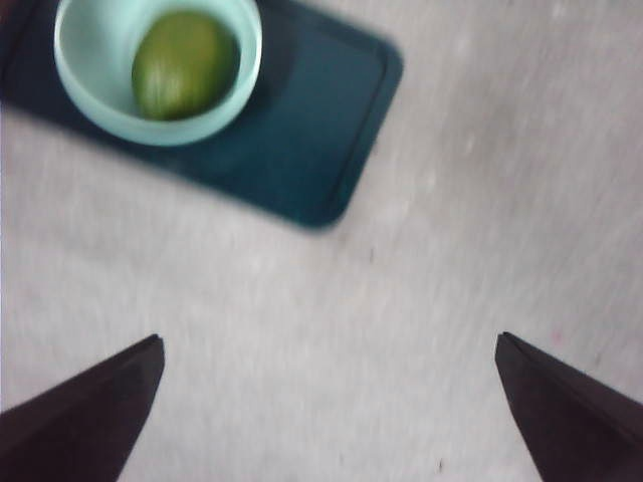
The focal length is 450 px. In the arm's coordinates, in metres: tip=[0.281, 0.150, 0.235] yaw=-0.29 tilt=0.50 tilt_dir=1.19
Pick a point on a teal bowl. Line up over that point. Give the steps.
Teal bowl: at (98, 34)
Spot straight below the gripper: (313, 316)
Error right in the image ≈ -0.143 m
Error up in the image ≈ 0.179 m
Image right, in the arm's axes = (cos(yaw), sin(yaw)) = (cos(-0.29), sin(-0.29)) = (0.958, -0.286)
Image up, in the arm's axes = (-sin(yaw), cos(yaw)) = (0.286, 0.958)
Move = error right × image right + error up × image up = -0.143 × (0.958, -0.286) + 0.179 × (0.286, 0.958) = (-0.086, 0.212) m
New position = tip + move = (0.281, 0.150) + (-0.086, 0.212) = (0.195, 0.362) m
Distance to move = √((-0.086)² + 0.212²) = 0.229 m
Lined up before moving (within 0.02 m)? 0.229 ≥ 0.02, so no
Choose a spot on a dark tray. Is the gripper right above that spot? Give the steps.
Dark tray: at (291, 156)
Spot straight below the gripper: (313, 316)
Error right in the image ≈ -0.019 m
Error up in the image ≈ 0.117 m
Image right, in the arm's axes = (cos(yaw), sin(yaw)) = (cos(-0.29), sin(-0.29)) = (0.958, -0.286)
Image up, in the arm's axes = (-sin(yaw), cos(yaw)) = (0.286, 0.958)
Move = error right × image right + error up × image up = -0.019 × (0.958, -0.286) + 0.117 × (0.286, 0.958) = (0.015, 0.118) m
New position = tip + move = (0.281, 0.150) + (0.015, 0.118) = (0.296, 0.268) m
Distance to move = √(0.015² + 0.118²) = 0.119 m
Lined up (within 0.02 m)? 0.119 ≥ 0.02, so no
